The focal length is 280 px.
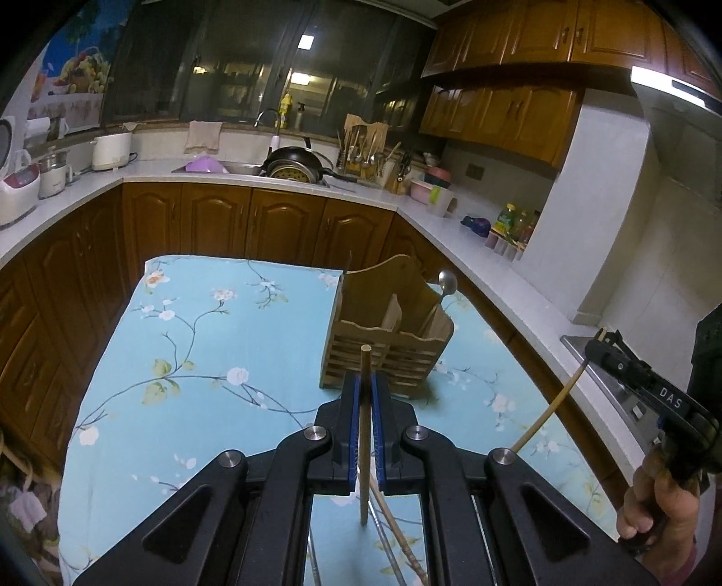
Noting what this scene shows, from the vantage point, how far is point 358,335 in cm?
32.1

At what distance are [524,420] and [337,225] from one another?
118.4cm

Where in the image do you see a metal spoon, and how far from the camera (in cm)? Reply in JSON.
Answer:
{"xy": [447, 281], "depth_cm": 36.9}

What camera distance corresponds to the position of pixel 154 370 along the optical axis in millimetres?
289

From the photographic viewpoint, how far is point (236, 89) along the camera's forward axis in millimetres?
1241

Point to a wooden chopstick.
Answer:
(364, 433)

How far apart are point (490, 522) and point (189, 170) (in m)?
1.538

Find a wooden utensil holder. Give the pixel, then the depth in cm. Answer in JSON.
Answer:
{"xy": [388, 336], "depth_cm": 32.5}

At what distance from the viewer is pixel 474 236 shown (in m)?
1.296

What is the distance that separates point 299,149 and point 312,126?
0.556m

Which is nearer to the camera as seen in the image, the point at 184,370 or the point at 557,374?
the point at 184,370

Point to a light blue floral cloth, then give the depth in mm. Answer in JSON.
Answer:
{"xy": [203, 352], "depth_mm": 348}

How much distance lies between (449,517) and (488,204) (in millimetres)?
1704

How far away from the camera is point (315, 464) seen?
2.69 inches

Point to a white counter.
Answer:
(488, 256)

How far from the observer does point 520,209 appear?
122.0 cm

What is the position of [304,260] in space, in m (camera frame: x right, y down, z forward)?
(-0.309, -0.244, 1.404)

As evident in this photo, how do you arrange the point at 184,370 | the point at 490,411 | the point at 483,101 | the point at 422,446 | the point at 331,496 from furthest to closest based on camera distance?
the point at 483,101 > the point at 490,411 > the point at 184,370 > the point at 331,496 > the point at 422,446

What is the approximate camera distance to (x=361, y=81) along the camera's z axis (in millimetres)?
1439

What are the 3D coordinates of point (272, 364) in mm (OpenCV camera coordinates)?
(-130, 80, 374)

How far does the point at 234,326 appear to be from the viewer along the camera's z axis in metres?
0.411

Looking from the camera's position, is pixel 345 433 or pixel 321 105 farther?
pixel 321 105

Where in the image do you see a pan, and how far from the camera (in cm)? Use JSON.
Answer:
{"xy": [292, 154], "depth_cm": 117.7}
